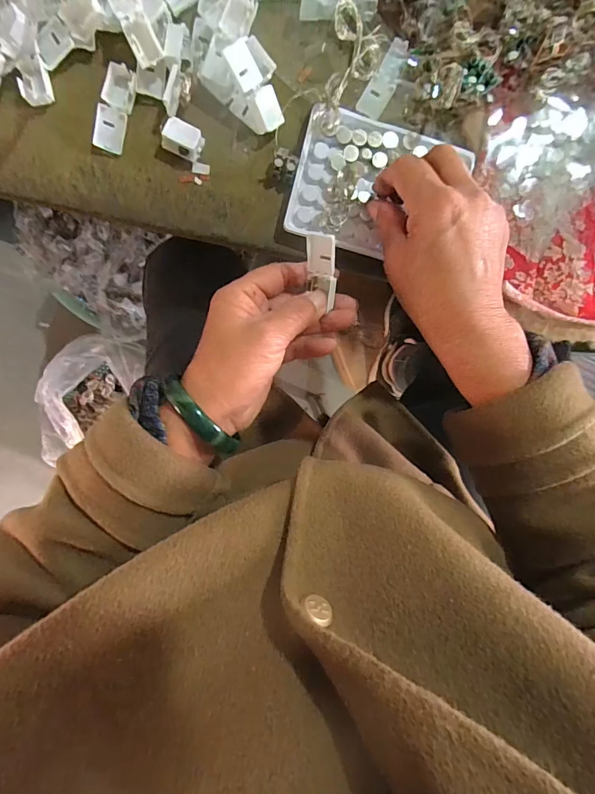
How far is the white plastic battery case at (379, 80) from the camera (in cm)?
30.5
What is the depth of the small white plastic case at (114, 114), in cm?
29.1
